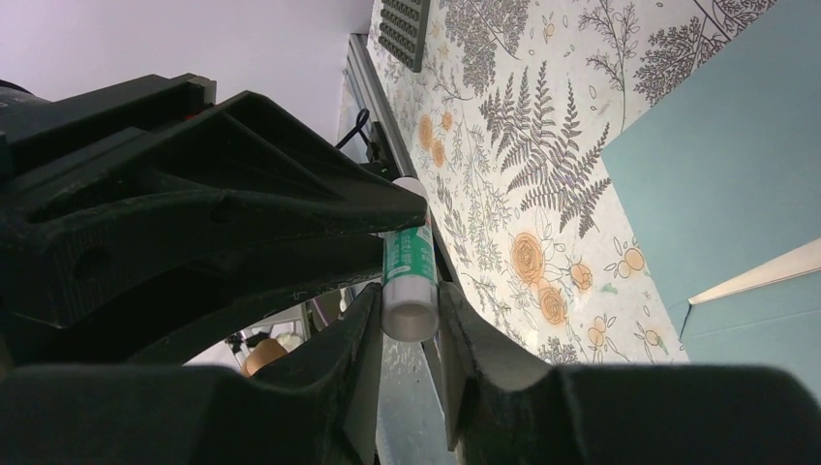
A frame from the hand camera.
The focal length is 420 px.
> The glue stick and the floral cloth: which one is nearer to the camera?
the glue stick
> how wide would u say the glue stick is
approximately 0.7 in
